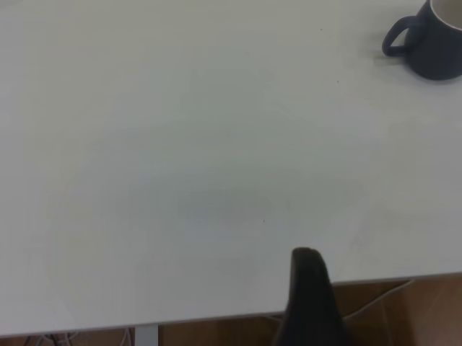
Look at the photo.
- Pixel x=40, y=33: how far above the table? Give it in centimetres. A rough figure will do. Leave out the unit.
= 0
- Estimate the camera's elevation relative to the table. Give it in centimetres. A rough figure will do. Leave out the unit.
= 46
